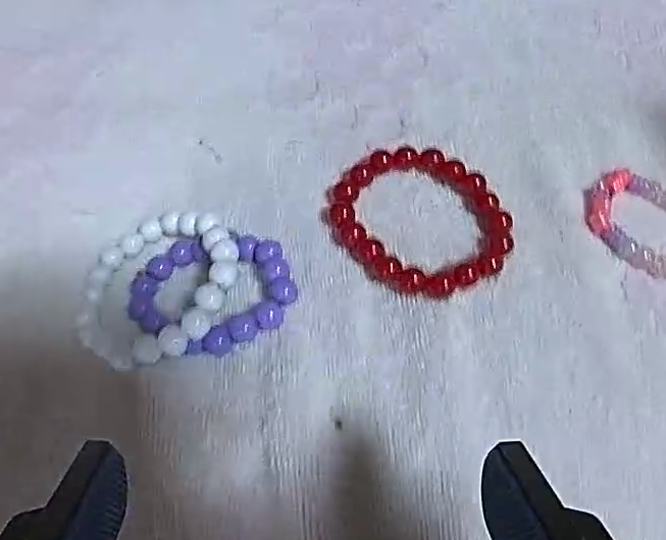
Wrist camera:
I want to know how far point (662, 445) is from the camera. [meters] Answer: 0.170 m
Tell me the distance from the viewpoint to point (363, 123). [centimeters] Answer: 24.9 cm
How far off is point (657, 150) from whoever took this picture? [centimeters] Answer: 23.8 cm
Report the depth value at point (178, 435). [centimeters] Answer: 18.0 cm
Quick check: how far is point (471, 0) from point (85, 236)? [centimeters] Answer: 22.1 cm
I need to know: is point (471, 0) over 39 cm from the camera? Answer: no
